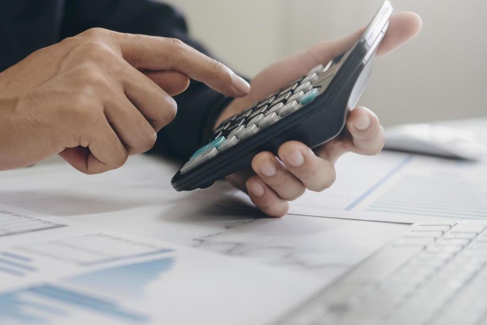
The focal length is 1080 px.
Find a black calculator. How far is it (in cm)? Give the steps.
Pixel: (289, 113)
Edges: (176, 189), (390, 15)
Apparent size = √((390 - 176)² + (189 - 15)²) = 276 px
Real size ≈ 14.2 cm
Depth = focal length · real size / apparent size = 1080 · 14.2 / 276 = 55.6 cm
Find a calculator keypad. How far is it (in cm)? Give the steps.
Pixel: (260, 116)
Edges: (180, 170), (332, 64)
Apparent size = √((332 - 180)² + (170 - 64)²) = 185 px
Real size ≈ 9.9 cm
Depth = focal length · real size / apparent size = 1080 · 9.9 / 185 = 57.8 cm
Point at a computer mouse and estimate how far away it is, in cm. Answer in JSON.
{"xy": [436, 142], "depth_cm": 80.4}
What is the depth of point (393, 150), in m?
0.823
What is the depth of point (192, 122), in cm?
75.4
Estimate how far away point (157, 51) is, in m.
0.615
